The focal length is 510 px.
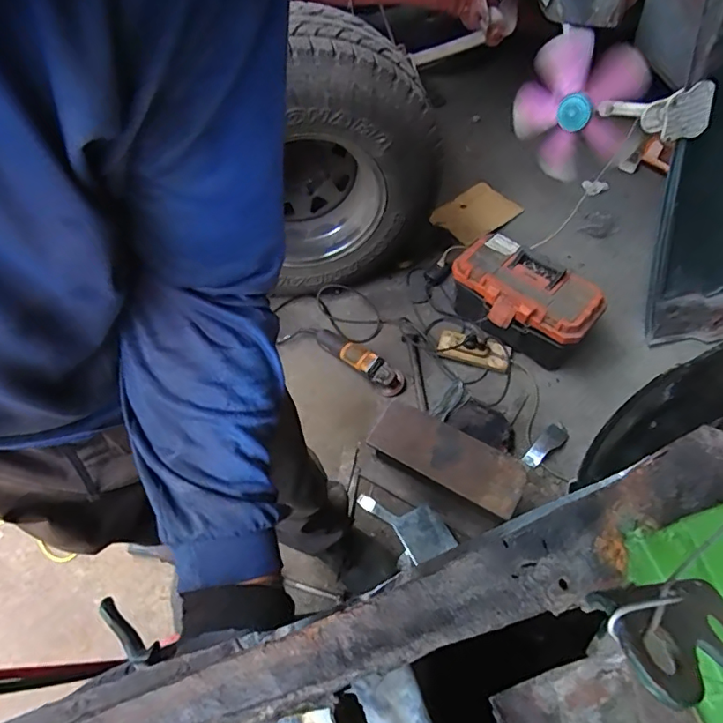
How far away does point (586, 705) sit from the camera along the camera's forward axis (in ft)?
1.030

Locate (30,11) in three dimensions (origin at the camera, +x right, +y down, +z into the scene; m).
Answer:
(-0.116, -0.123, 0.179)

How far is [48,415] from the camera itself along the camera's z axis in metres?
0.371

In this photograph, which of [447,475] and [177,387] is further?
[447,475]

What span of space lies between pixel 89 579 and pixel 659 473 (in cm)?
130.3

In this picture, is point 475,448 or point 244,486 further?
point 475,448

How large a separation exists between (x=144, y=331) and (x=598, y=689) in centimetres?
37.7

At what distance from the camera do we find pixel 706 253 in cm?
133.6

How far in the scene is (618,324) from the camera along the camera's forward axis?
1559mm

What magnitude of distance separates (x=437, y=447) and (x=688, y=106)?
0.911 meters

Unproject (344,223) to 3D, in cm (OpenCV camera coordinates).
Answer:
(-4.8, -38.7, 142.7)

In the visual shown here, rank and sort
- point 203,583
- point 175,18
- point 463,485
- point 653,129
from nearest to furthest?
point 175,18 < point 203,583 < point 463,485 < point 653,129

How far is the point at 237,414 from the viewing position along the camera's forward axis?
361mm

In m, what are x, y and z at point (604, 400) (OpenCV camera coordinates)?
(0.656, 0.106, 1.374)

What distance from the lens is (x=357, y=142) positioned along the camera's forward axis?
3.722ft

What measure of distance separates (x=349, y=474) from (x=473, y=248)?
0.703 meters

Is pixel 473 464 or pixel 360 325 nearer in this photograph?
pixel 473 464

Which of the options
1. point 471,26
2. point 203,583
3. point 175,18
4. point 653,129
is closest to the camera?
point 175,18

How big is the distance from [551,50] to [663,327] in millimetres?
790

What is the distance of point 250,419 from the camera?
368mm

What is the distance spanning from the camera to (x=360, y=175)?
4.365ft

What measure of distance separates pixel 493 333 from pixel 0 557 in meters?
1.418

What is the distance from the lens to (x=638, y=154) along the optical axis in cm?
177.5
